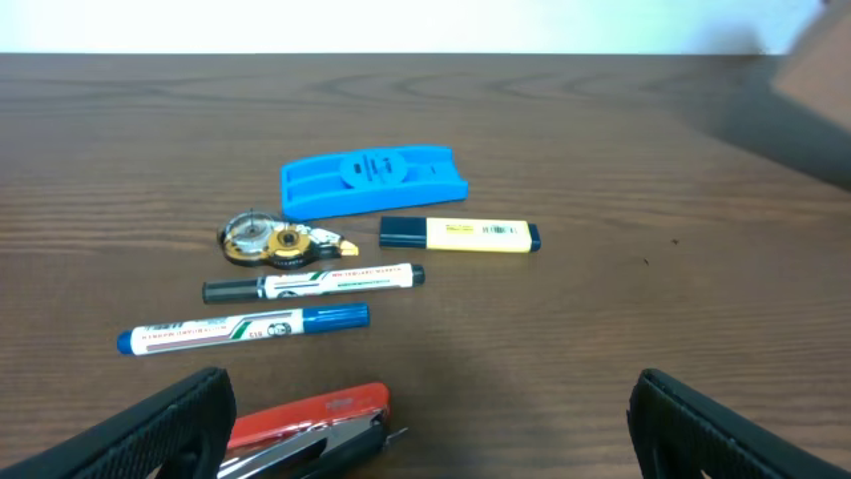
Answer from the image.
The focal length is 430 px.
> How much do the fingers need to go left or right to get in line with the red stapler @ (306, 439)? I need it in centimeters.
left: 5.6 centimeters
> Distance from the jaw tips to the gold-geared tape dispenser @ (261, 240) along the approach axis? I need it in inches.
7.8 inches
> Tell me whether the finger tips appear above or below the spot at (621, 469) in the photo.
above
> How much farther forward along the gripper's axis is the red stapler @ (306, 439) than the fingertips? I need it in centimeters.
6.8 centimeters
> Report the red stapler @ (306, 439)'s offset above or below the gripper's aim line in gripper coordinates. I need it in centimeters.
down: 10.0 centimeters
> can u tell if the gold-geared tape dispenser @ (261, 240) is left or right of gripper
left
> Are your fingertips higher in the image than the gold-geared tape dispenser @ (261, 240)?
no
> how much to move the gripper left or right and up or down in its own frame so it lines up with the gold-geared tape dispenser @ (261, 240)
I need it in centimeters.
left: 11.6 centimeters; down: 6.0 centimeters
